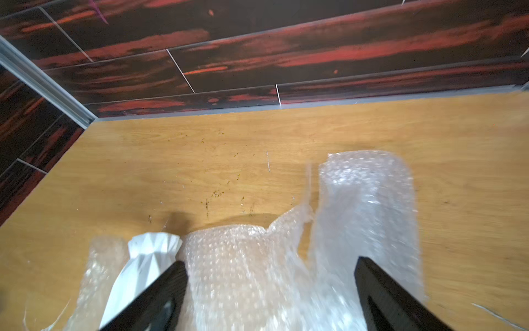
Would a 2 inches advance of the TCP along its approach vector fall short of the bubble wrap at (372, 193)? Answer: yes
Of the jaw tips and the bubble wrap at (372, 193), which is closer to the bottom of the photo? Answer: The jaw tips are closer to the bottom edge than the bubble wrap at (372, 193).
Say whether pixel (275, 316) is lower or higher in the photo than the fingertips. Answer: In the photo, pixel (275, 316) appears lower than the fingertips.
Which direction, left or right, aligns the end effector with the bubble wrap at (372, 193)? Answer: To line up with the bubble wrap at (372, 193), the gripper must shift right.
